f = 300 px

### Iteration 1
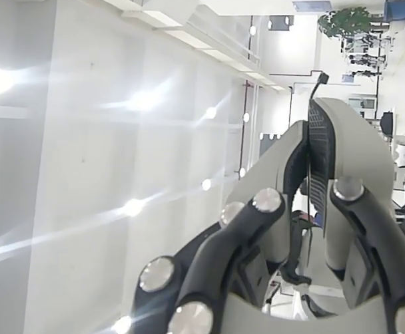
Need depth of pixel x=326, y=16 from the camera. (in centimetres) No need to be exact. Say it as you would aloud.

five hundred nineteen centimetres

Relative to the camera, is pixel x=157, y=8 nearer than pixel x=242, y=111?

yes

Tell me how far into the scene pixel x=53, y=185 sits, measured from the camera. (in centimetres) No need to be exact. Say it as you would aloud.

five hundred twenty-nine centimetres


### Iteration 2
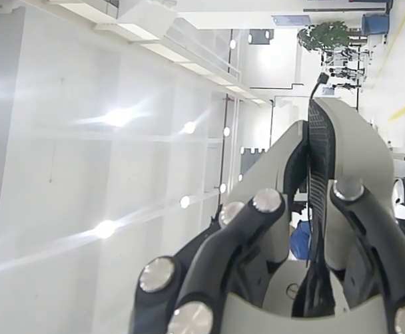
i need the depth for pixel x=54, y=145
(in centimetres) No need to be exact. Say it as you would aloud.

five hundred forty-one centimetres

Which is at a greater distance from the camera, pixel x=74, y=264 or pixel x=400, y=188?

pixel x=74, y=264

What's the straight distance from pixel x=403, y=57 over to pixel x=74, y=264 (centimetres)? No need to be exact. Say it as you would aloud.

five hundred eighty-one centimetres


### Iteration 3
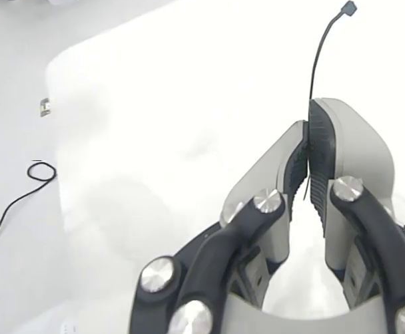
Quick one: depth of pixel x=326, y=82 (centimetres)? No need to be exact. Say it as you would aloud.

thirty-five centimetres

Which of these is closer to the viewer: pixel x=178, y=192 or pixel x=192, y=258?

pixel x=192, y=258


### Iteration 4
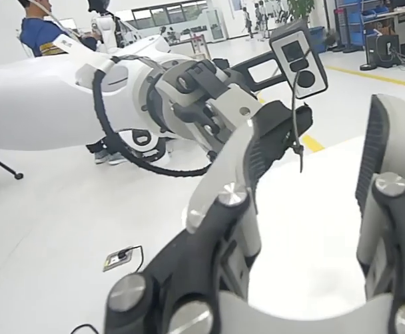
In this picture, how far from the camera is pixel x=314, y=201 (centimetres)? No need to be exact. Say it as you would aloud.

fifty-four centimetres

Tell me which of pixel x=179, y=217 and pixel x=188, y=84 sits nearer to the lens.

pixel x=188, y=84


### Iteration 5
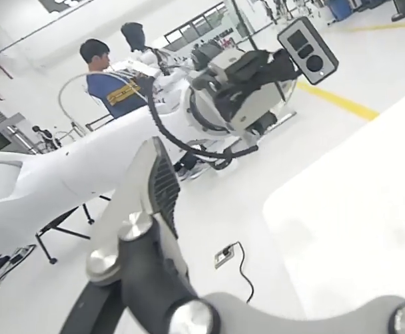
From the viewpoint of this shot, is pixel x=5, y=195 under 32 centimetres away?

no

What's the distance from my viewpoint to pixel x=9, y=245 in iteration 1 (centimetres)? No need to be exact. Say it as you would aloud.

five hundred sixteen centimetres

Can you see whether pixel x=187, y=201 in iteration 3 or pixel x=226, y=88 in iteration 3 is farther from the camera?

pixel x=226, y=88 in iteration 3

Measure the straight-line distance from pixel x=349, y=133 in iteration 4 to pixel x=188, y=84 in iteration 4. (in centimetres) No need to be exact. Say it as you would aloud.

two hundred thirty-one centimetres

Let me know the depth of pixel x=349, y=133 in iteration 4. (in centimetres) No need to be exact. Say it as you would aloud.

two hundred seventeen centimetres

